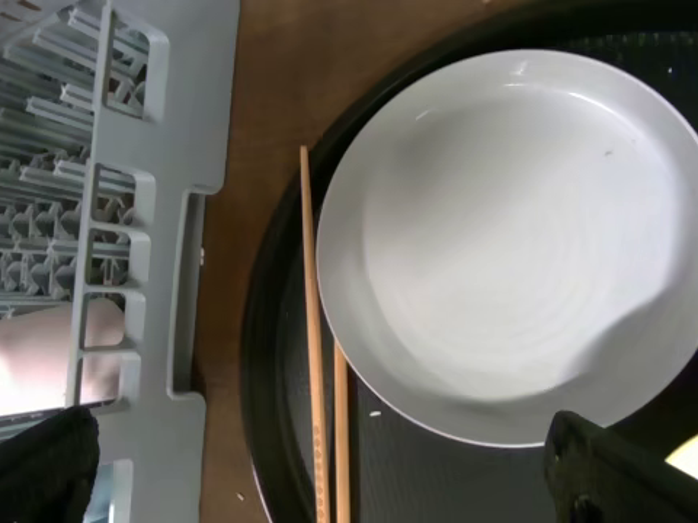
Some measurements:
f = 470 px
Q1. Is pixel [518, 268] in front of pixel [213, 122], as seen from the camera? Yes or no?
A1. yes

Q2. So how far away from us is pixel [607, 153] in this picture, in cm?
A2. about 22.0 cm

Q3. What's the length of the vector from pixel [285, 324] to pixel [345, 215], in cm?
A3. about 8.6 cm

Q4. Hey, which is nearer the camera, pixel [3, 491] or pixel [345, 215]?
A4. pixel [3, 491]

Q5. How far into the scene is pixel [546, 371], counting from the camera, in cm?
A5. about 22.9 cm

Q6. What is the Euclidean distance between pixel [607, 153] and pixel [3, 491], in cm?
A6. about 24.2 cm

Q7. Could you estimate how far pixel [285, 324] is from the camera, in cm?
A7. about 31.3 cm

